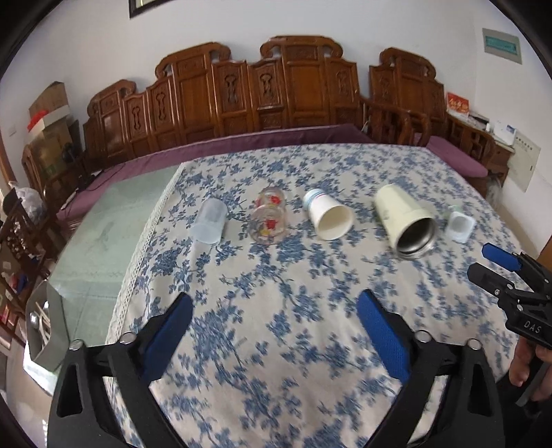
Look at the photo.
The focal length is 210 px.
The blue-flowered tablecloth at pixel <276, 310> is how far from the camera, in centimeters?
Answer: 28.3 cm
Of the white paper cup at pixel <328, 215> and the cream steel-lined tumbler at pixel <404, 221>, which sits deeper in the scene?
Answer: the white paper cup
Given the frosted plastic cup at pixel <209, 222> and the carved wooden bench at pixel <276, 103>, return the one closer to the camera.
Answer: the frosted plastic cup
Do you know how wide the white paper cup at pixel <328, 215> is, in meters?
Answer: 0.061 m
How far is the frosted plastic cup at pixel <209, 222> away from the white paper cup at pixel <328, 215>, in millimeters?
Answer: 206 mm
